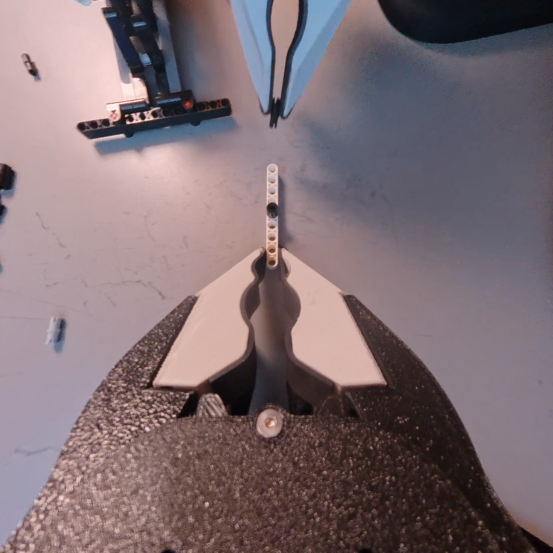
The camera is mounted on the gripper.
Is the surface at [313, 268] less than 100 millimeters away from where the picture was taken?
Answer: no
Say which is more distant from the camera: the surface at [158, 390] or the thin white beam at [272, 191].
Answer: the thin white beam at [272, 191]
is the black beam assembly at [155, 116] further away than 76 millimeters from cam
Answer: yes
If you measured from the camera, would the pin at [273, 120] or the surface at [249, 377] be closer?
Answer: the surface at [249, 377]
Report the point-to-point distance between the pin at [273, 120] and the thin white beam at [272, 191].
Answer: 41 millimeters
